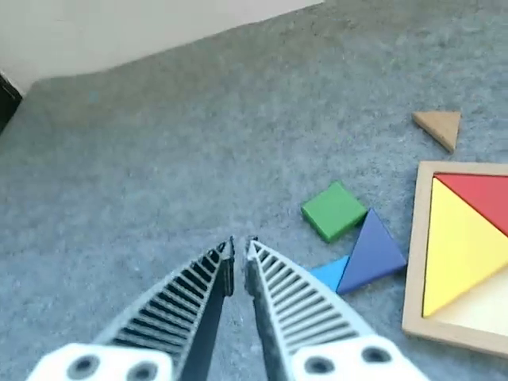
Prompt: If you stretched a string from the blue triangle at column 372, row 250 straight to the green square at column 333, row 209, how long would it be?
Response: Around 0.038 m

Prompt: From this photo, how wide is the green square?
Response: Around 0.036 m

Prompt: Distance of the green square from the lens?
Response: Around 0.253 m

